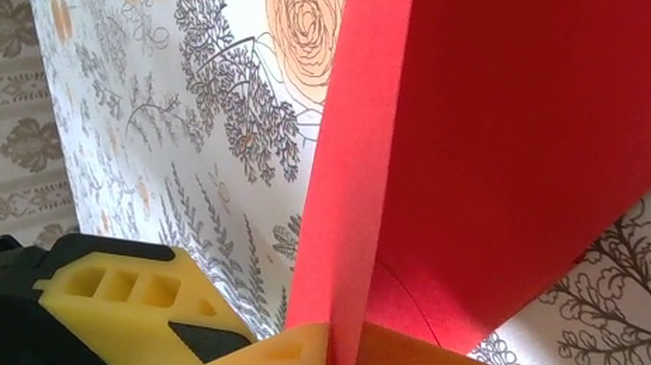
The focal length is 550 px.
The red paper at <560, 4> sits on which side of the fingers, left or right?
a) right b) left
a
